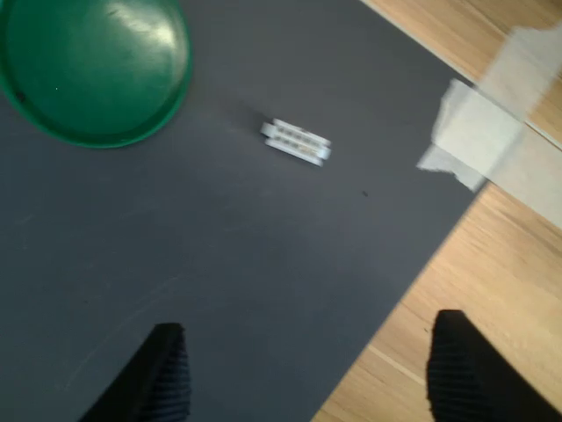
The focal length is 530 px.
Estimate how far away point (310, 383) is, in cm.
27.6
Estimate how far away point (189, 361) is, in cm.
10.8
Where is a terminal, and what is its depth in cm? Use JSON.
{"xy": [296, 141], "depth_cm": 23.7}
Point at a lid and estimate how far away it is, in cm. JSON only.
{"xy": [97, 66], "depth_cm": 23.9}
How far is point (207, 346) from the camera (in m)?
0.268
